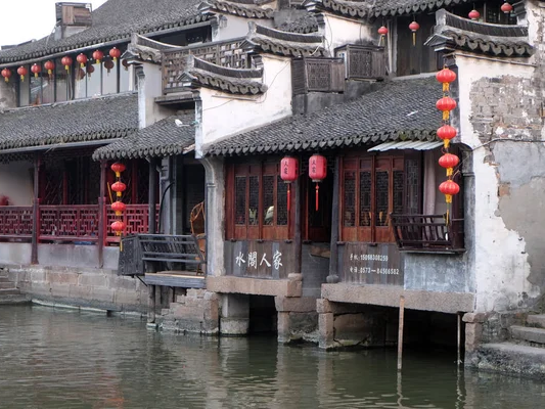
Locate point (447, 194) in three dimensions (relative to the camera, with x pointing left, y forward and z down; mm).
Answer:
(-2614, 17571, -145)

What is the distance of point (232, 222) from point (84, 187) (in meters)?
9.52

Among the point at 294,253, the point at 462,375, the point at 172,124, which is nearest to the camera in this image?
the point at 462,375

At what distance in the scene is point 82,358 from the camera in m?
20.3

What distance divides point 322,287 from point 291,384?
3.55 metres

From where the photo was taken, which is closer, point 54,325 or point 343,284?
point 343,284

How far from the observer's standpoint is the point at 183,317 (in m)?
23.5

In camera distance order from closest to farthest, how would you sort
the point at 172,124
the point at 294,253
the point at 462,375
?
the point at 462,375
the point at 294,253
the point at 172,124

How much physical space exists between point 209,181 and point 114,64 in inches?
371

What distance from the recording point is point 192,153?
2517 centimetres

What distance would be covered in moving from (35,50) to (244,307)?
13.6 metres

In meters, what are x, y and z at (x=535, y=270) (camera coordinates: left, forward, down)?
(-4.15, 18.54, 1.04)

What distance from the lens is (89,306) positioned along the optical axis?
28479mm

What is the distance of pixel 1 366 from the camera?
1932cm

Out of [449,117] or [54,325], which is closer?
[449,117]

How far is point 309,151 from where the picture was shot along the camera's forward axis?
2142 cm

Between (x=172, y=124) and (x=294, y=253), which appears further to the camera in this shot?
(x=172, y=124)

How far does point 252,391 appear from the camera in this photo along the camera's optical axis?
16925 millimetres

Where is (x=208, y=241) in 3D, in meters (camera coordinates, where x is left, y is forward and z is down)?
(1.28, 23.36, 0.74)

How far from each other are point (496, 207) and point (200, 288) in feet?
24.4

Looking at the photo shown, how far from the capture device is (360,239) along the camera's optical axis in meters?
20.3

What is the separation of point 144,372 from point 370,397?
4.12 m

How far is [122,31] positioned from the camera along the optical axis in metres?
30.8
